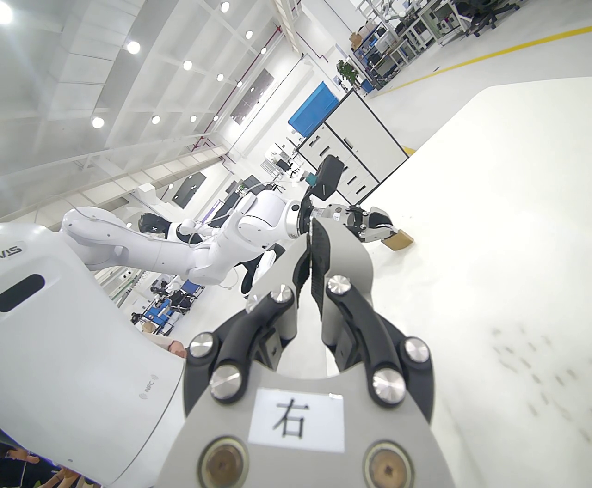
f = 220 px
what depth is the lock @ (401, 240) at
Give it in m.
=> 0.375 metres.
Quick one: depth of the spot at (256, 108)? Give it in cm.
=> 549.2 centimetres.
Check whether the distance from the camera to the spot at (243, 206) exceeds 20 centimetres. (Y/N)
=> Y.
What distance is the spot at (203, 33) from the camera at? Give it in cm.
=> 364.5 centimetres.
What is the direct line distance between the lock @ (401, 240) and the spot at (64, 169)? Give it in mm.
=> 4932 millimetres.
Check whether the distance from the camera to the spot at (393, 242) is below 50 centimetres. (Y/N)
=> Y.
